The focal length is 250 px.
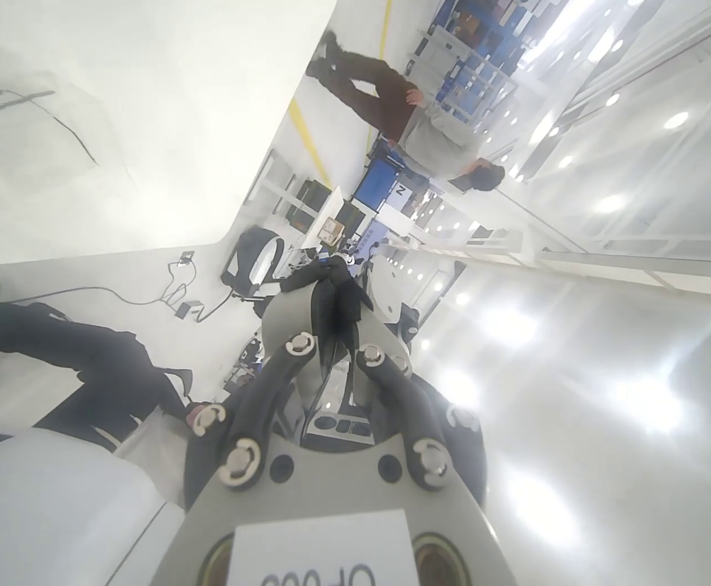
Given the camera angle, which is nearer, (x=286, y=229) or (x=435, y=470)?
(x=435, y=470)

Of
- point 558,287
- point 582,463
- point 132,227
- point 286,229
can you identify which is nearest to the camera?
point 132,227

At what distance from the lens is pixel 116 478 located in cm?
30.9

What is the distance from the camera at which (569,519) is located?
151.18 inches

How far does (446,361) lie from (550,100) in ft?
17.800

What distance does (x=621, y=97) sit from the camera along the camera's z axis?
4323 mm

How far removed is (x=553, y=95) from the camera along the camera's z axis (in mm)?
4709

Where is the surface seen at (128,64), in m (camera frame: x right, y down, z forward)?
(-0.229, -0.229, 0.236)

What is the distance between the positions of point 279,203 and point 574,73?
5695 mm

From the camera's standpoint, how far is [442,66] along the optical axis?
164.71 inches

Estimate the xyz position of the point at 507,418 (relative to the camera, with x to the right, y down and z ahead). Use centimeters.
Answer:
(263.0, 218.2, 454.4)

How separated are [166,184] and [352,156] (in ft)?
14.297

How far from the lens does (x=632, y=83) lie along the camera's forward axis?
415.9 centimetres

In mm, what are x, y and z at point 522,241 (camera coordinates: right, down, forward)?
(3255, -1008, 5093)

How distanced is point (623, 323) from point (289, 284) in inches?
224.69

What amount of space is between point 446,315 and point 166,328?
589.2 centimetres

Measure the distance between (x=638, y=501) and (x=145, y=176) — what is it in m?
5.846

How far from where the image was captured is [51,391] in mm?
1131

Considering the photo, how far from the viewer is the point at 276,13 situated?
14.53 inches

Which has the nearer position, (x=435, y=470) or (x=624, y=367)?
(x=435, y=470)

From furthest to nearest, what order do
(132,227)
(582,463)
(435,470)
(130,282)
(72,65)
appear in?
1. (582,463)
2. (130,282)
3. (132,227)
4. (72,65)
5. (435,470)

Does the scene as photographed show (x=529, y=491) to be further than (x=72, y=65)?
Yes

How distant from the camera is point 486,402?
4.876 m
